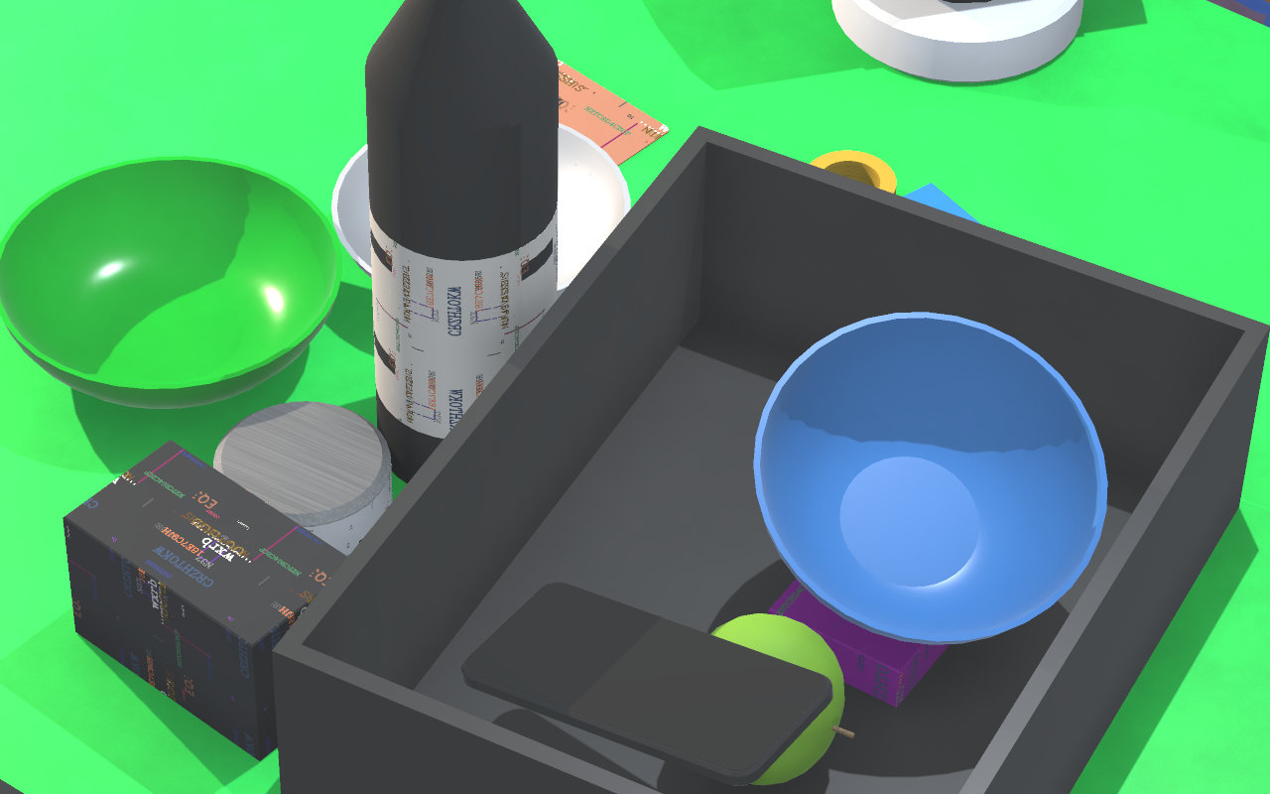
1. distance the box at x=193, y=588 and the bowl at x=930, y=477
I get 0.35 metres.
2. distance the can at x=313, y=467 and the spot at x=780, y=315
I get 0.26 metres.
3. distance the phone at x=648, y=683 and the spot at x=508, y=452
I get 0.16 metres.
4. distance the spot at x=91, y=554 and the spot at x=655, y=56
I get 0.52 metres.
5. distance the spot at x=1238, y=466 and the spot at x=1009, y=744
I get 0.29 metres.
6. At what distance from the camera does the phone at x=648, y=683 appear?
Its depth is about 1.75 metres.
